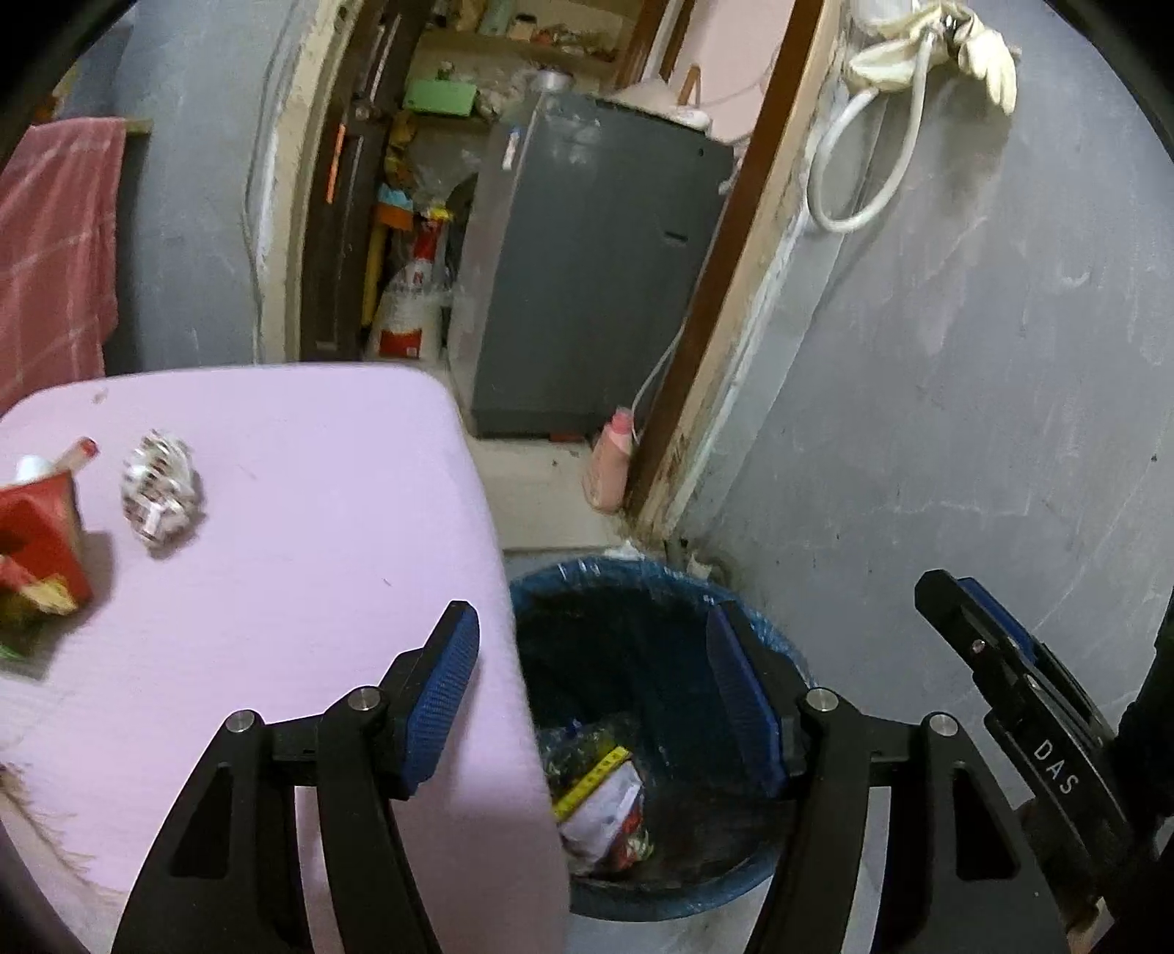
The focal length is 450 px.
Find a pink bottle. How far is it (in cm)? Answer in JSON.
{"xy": [609, 469], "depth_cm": 96.1}
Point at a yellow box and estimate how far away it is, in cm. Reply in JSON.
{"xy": [587, 778], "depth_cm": 38.3}
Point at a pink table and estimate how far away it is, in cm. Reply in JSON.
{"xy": [309, 529], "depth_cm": 15.9}
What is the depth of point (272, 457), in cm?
18.6
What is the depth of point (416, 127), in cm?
108.3
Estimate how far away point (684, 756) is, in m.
0.396
